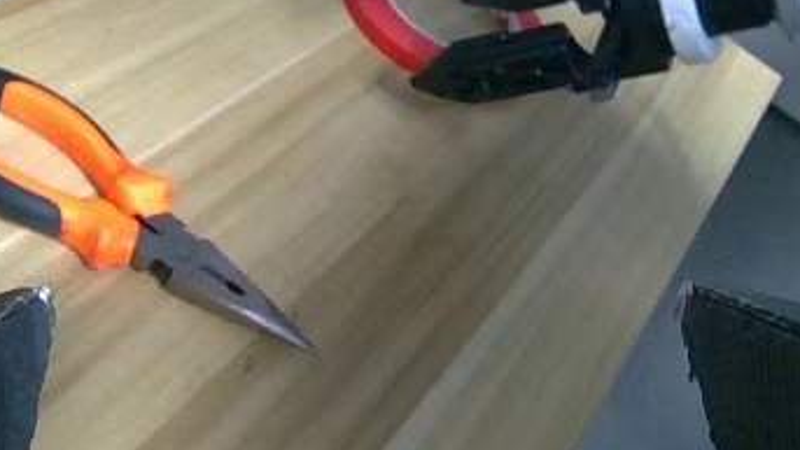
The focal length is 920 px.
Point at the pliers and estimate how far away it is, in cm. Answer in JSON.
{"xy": [122, 227], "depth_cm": 31.5}
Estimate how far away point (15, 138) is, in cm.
33.6
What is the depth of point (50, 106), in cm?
33.8
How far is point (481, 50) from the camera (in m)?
0.412
